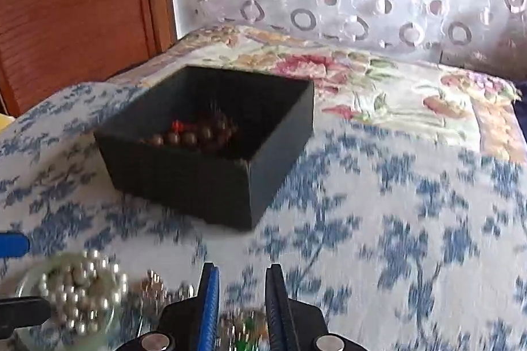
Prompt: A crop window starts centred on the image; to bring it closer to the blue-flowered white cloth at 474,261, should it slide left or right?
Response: right

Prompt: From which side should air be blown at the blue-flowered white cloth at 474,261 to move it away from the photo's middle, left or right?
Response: left

